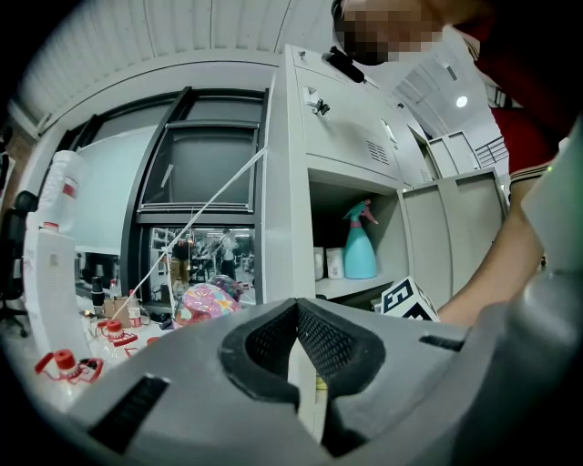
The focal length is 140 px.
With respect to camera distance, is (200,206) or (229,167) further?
(229,167)

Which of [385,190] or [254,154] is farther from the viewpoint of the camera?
[254,154]

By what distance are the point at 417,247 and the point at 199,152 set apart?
4.741ft

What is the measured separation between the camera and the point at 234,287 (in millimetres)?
958

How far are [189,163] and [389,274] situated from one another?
4.692 ft

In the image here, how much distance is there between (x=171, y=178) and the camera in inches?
34.12

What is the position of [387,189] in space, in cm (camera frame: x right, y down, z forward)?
(22.4, -10.1, 28.3)

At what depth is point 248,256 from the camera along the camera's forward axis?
1.000 meters

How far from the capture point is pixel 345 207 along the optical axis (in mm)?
422

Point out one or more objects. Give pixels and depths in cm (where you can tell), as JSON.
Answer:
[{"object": "teal spray bottle", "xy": [360, 245], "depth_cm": 32.7}, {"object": "locker door", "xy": [455, 228]}]

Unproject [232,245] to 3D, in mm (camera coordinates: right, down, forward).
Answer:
(-445, 97, 962)

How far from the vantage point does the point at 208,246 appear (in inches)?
36.23

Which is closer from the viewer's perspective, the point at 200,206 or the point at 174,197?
the point at 200,206

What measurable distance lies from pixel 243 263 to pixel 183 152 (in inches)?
42.60

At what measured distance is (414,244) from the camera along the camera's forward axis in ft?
0.854

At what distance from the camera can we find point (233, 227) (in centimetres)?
90.6

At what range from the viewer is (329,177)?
238 mm

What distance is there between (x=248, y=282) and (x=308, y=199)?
1003mm
